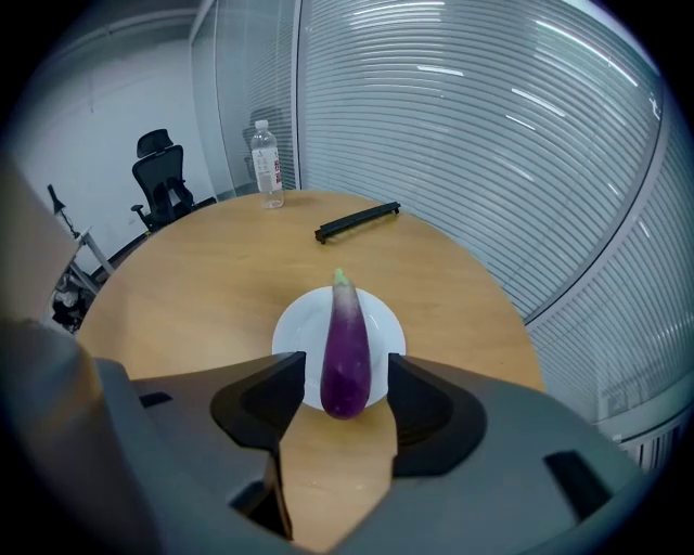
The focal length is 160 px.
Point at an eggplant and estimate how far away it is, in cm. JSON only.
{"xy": [345, 378], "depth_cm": 12.3}
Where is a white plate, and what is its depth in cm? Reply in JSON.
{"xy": [301, 326], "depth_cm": 19.9}
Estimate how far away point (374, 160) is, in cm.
45.3
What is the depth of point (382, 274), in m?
0.282
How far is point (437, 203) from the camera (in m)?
0.404
